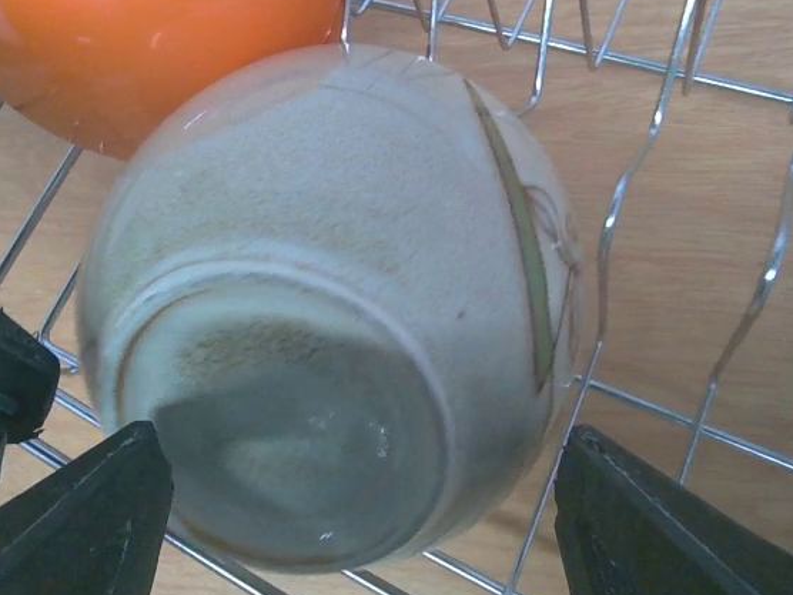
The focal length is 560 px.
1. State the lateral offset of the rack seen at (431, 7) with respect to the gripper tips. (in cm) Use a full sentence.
The left/right gap between the gripper fingers and the rack measures 2.9cm to the right.
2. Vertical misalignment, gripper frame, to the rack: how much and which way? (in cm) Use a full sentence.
To bring the jaws onto the rack vertically in the wrist view, the gripper should travel 6.4cm up.
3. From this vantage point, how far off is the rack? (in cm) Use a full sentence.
From the viewpoint of this photo, the rack is 24.2cm away.
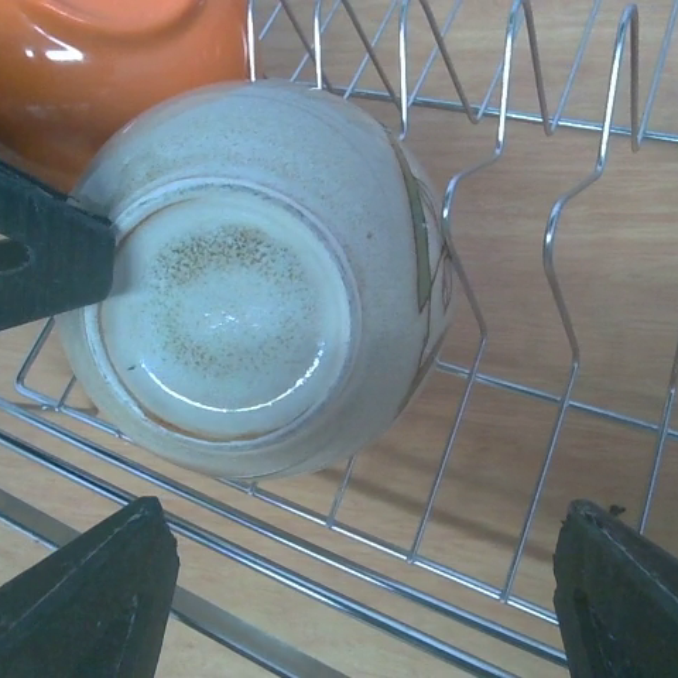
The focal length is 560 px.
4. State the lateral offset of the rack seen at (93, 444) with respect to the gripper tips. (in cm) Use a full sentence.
The left/right gap between the gripper fingers and the rack measures 11.8cm to the left.
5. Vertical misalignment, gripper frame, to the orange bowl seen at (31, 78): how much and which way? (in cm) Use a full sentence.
To bring the jaws onto the orange bowl vertically in the wrist view, the gripper should travel 7.0cm up.
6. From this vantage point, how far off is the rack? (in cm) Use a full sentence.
From the viewpoint of this photo, the rack is 24.0cm away.
